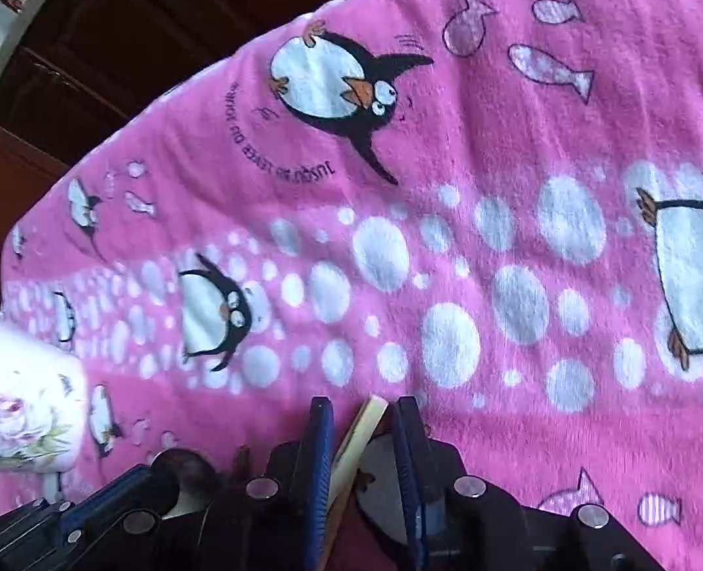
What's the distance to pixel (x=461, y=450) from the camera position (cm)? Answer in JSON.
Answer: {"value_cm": 10.3}
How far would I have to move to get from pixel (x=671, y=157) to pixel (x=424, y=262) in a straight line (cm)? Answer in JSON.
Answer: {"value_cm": 8.2}
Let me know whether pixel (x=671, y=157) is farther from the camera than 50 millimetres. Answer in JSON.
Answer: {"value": true}
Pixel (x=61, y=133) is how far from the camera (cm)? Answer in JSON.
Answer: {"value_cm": 91.9}
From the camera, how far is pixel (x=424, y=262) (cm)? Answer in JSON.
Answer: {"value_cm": 12.3}
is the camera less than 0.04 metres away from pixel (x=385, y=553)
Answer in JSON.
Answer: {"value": false}
